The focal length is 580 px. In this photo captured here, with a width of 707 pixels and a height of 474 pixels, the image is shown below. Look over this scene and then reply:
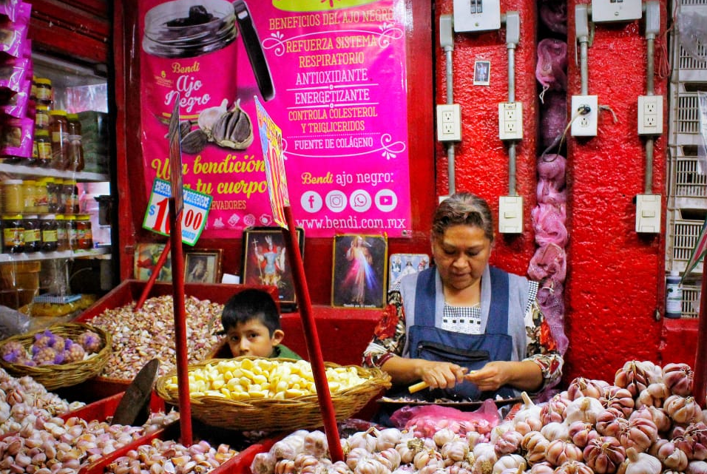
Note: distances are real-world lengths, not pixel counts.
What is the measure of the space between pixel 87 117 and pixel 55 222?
754mm

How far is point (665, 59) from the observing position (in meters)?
2.53

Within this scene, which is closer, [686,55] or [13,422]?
[13,422]

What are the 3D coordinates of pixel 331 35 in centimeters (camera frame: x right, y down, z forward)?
(-11, -108, 313)

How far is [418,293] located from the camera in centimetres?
220

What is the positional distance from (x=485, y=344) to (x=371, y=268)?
1088 millimetres

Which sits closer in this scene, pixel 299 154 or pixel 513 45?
pixel 513 45

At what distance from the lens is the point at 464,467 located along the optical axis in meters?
0.98

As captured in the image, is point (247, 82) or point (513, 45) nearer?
point (513, 45)

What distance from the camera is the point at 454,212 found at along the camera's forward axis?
81.2 inches

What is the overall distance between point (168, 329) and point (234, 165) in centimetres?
102

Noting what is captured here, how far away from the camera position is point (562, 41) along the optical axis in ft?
9.31

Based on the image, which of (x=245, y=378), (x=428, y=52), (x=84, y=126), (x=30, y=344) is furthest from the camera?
(x=84, y=126)

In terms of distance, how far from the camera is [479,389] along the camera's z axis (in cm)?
194

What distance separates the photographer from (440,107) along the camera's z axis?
2819 millimetres

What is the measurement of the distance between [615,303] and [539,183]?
0.68m

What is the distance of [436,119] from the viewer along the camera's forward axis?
2926 mm

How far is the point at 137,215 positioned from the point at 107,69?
0.91 metres

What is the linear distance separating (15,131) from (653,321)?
105 inches

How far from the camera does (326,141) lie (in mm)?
3161

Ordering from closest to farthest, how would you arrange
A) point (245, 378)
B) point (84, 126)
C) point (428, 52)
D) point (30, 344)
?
point (245, 378), point (30, 344), point (428, 52), point (84, 126)

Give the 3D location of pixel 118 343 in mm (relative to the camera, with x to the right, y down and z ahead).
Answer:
(-1092, 497, 2726)

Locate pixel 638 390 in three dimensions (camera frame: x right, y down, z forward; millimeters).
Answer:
(454, 244, 898)
